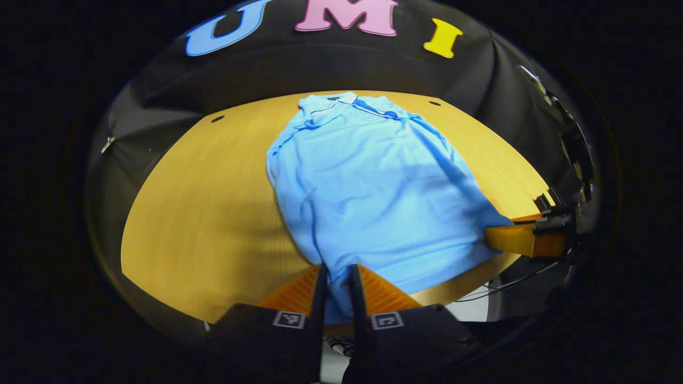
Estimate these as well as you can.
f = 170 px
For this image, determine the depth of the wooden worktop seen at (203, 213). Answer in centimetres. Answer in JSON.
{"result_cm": 17.8}
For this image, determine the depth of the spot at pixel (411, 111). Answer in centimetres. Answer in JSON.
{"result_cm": 41.5}
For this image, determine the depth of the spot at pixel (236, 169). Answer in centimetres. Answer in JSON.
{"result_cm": 23.6}
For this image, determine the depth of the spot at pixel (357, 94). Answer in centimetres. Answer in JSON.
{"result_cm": 53.1}
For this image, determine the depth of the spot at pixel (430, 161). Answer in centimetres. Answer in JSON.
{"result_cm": 24.2}
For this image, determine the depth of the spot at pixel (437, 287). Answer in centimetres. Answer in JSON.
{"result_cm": 12.5}
